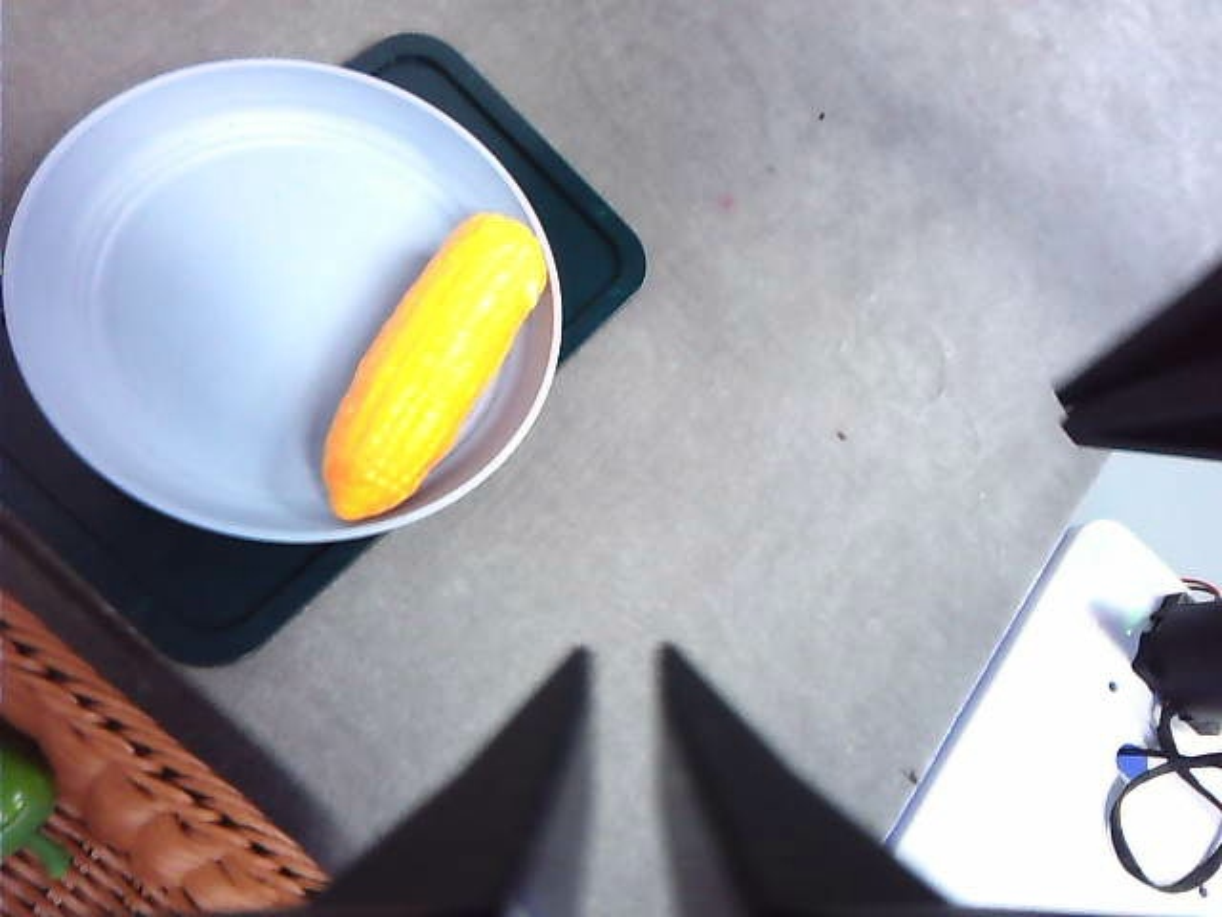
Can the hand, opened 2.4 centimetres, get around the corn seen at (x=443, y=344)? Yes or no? No.
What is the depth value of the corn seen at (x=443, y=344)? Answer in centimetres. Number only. 32.6
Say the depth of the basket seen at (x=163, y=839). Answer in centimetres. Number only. 26.4
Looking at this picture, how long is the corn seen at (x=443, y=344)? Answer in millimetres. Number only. 134
